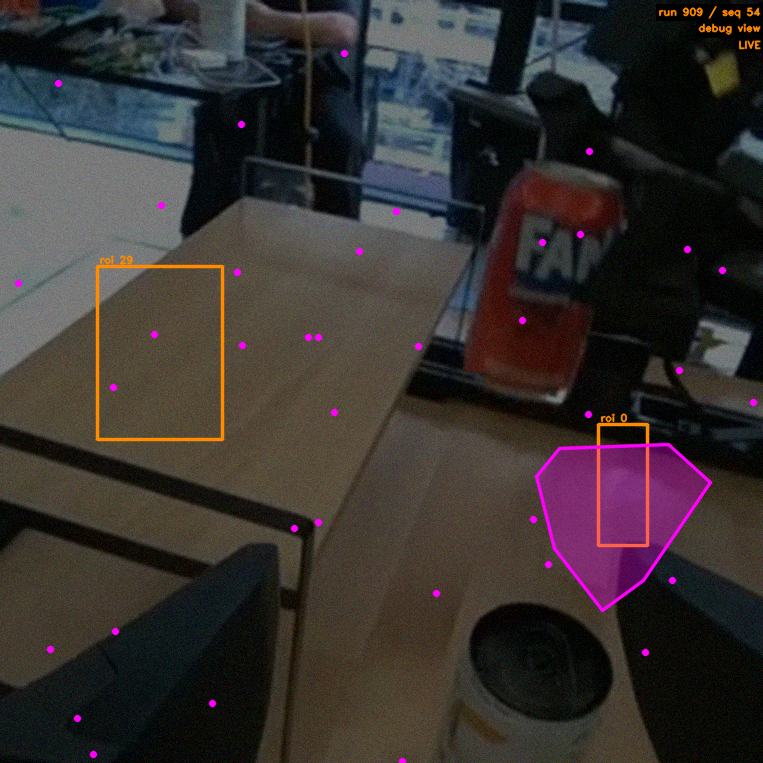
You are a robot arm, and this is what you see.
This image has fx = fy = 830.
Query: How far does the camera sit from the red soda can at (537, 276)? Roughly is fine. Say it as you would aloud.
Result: four hundred thirty-seven millimetres
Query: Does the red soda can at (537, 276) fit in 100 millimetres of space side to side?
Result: yep
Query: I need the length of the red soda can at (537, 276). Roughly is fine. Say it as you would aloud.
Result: one hundred twenty-five millimetres
